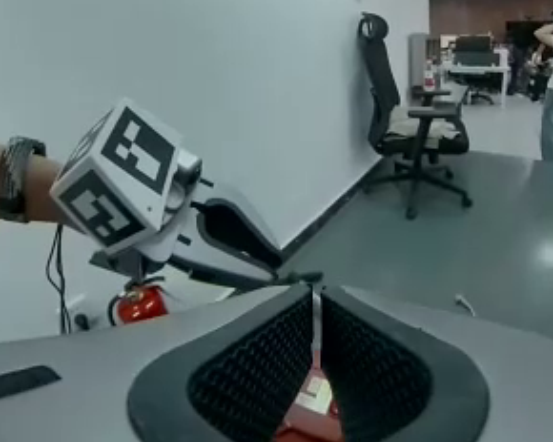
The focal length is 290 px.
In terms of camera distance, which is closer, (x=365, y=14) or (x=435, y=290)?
(x=435, y=290)

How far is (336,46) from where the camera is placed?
125.9cm

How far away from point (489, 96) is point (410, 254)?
15.945 ft

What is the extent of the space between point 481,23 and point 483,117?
2.344 m

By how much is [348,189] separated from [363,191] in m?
0.174

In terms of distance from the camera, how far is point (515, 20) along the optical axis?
3.285 metres

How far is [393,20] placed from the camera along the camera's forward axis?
168.0cm

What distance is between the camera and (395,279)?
1230 mm

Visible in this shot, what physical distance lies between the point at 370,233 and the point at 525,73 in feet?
17.968

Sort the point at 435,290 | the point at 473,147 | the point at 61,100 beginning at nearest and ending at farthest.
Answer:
the point at 61,100
the point at 435,290
the point at 473,147

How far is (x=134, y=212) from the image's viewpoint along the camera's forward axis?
0.604ft

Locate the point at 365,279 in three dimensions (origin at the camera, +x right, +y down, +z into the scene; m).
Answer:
(0.382, 0.267, 1.263)

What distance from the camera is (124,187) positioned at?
0.581 ft

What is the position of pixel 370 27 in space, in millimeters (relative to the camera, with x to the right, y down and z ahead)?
(515, -1064, 1304)

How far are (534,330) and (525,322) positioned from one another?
4.9 centimetres

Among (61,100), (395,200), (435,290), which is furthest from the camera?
(395,200)

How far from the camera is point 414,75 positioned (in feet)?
6.940

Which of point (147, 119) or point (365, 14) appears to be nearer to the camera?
point (147, 119)

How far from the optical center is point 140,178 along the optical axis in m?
0.190

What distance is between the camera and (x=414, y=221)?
1522 mm

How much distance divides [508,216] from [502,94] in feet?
13.376

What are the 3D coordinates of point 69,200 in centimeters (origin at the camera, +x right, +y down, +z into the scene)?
(-14.5, -0.7, 18.7)

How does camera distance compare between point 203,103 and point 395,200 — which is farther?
point 395,200
